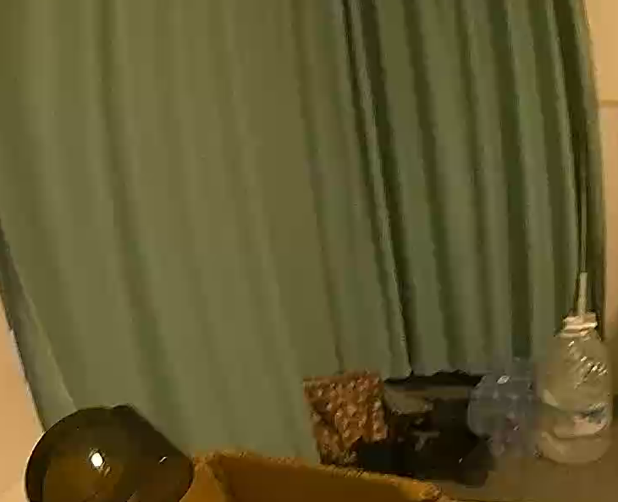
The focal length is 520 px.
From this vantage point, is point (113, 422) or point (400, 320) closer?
point (113, 422)

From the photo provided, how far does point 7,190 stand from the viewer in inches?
29.56

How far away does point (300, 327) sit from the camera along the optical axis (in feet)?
5.528

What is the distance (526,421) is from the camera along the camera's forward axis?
4.751ft

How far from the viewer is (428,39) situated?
75.68 inches

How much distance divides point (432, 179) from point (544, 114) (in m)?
0.511

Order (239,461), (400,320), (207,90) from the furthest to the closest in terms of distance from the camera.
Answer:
(400,320)
(207,90)
(239,461)

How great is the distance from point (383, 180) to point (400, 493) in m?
1.817

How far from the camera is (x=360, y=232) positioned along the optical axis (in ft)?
6.702

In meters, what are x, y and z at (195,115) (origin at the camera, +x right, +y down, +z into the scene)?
(-0.276, -0.334, 1.217)

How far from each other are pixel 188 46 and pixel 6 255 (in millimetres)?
701

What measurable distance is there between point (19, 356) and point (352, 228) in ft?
4.698

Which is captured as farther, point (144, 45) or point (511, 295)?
point (511, 295)

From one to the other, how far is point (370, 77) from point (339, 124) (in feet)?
0.854

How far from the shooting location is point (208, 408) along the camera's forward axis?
1169mm

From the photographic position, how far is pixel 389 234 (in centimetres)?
208.8

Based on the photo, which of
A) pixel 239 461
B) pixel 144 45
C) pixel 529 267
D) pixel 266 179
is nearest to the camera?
pixel 239 461

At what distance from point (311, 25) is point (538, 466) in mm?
1697

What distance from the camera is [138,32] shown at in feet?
3.440

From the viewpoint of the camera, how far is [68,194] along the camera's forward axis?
2.983 ft

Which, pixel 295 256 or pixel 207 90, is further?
pixel 295 256

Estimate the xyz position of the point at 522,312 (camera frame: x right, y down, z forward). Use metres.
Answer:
(0.836, 0.222, 1.930)

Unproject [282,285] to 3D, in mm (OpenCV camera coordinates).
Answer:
(-79, 102, 1564)
